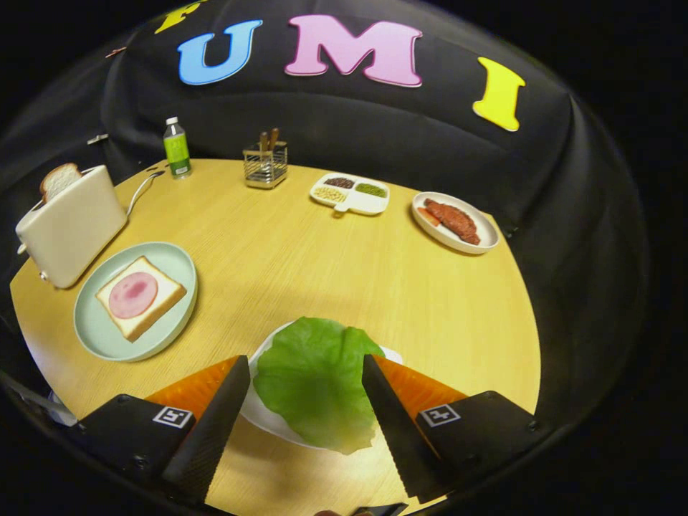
> Out of the lettuce leaf at (312, 380) and point (335, 135), which one is the farther away?
point (335, 135)
> What depth would a depth sensor at the camera report for point (445, 361)?
~22.4 cm
> Find how much deeper point (436, 120) is than point (151, 370) in this image.
~33.0 cm
